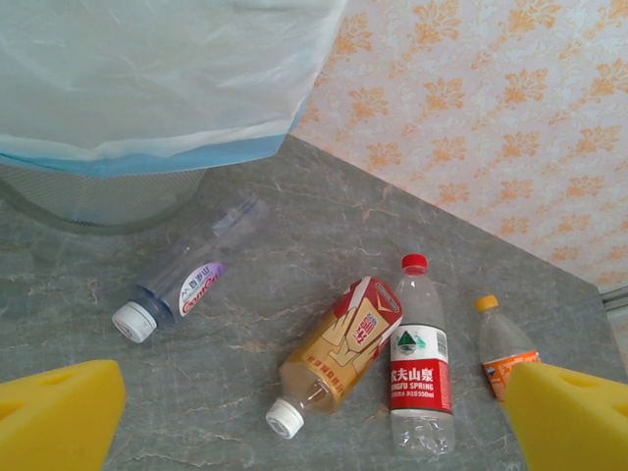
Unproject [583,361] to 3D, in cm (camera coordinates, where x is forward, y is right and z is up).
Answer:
(65.5, 47.0, -21.4)

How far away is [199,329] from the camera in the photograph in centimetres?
36.9

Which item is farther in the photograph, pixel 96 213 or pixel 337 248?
pixel 337 248

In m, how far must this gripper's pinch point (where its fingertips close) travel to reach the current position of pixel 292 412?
0.26

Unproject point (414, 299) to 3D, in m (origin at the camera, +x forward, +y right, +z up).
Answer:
(0.454, 0.124, -0.075)

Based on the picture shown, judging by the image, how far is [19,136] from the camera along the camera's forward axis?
0.20 meters

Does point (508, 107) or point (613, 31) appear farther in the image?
point (508, 107)

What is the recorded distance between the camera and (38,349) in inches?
11.85

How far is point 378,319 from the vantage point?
397mm

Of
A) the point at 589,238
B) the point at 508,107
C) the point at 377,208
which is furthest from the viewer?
the point at 589,238

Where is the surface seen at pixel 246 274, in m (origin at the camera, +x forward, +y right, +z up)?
(0.420, -0.068, -0.041)

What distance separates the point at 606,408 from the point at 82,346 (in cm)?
35.0

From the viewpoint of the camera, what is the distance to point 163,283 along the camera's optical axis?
0.32m

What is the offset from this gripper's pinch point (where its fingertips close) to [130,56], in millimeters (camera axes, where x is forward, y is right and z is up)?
(78, -81, 116)

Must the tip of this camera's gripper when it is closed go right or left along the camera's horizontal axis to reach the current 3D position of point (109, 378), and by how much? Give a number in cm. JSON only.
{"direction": "left", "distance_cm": 4.7}

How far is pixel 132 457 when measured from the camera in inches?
11.76

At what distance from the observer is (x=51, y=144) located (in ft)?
0.69

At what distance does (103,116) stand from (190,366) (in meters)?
0.23

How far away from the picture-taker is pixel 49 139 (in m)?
0.21

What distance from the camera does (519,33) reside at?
0.42 metres

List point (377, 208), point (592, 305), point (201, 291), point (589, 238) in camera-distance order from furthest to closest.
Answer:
point (592, 305), point (589, 238), point (377, 208), point (201, 291)

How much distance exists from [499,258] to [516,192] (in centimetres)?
12.4

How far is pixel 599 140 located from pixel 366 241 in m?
0.34

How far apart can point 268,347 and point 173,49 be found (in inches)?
11.63

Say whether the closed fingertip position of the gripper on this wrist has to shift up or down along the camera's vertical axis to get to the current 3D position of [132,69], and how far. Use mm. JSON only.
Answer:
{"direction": "up", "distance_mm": 113}

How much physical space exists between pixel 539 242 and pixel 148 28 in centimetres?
74.1

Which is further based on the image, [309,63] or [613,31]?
[613,31]
